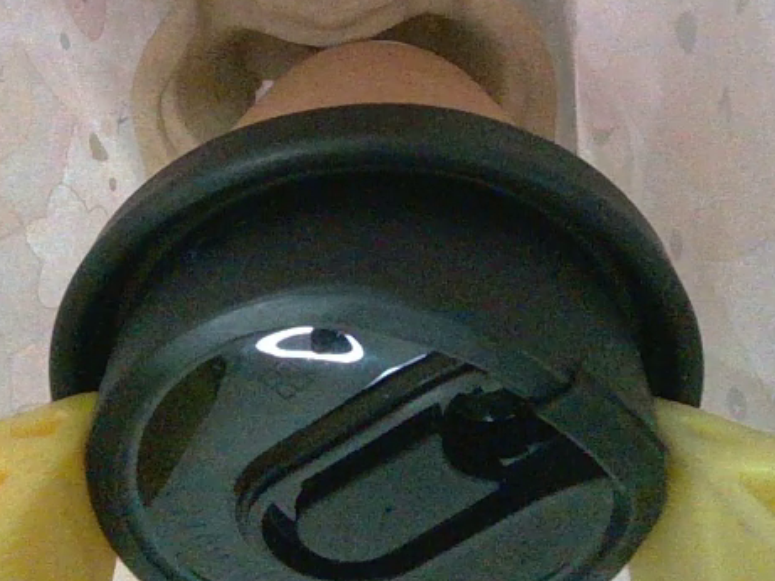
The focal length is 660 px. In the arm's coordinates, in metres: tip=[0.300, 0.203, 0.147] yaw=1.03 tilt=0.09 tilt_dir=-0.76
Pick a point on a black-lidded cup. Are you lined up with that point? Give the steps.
Black-lidded cup: at (377, 215)
Spot straight below the gripper: (374, 432)
Offset right in the image ≈ 0.000 m
Offset up in the image ≈ 0.039 m
Image right, in the arm's axes = (cos(yaw), sin(yaw)) = (cos(1.03), sin(1.03)) = (0.515, 0.857)
Image up, in the arm's axes = (-sin(yaw), cos(yaw)) = (-0.857, 0.515)
Move = offset right × image right + offset up × image up = 0.000 × (0.515, 0.857) + 0.039 × (-0.857, 0.515) = (-0.033, 0.020) m
New position = tip + move = (0.300, 0.203) + (-0.033, 0.020) = (0.267, 0.223) m
Length of the move = √((-0.033)² + 0.020²) = 0.039 m
Lined up (within 0.02 m)? 0.039 ≥ 0.02, so no
